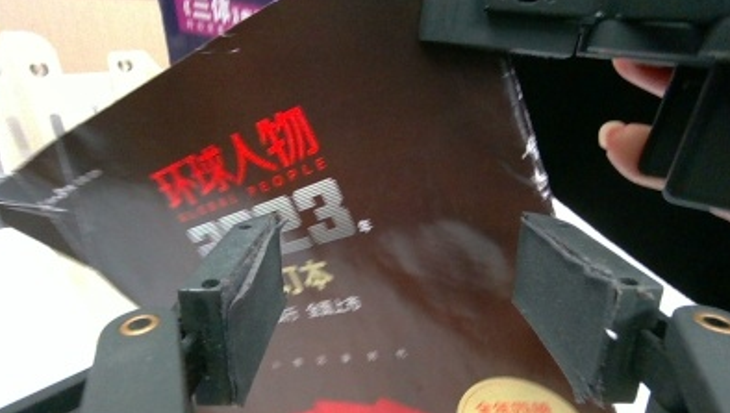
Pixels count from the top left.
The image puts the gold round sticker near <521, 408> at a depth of 14.2 centimeters.
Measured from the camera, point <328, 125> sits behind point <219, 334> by 7.1 centimeters.
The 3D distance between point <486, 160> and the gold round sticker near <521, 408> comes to 9.0 centimeters.
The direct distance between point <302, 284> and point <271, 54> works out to 8.6 centimeters.
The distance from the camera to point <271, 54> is 13.5 centimeters.
